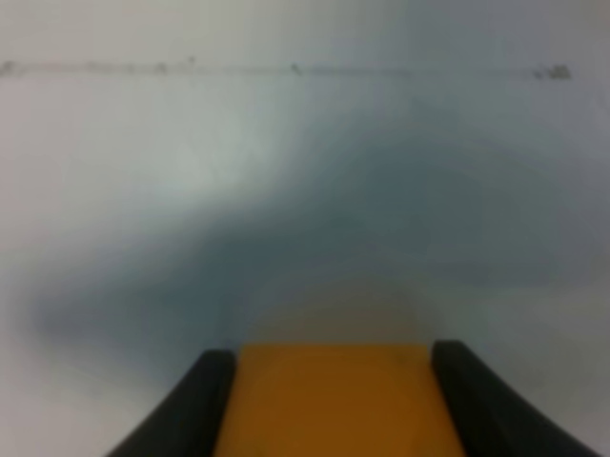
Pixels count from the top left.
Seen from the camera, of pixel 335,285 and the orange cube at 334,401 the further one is pixel 335,285.
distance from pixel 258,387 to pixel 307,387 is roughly 0.01 metres
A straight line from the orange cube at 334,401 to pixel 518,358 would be 0.05 metres long.
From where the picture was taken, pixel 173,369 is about 0.13 metres away.
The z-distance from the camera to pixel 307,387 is 0.10 metres.
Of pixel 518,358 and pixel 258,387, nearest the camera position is pixel 258,387.
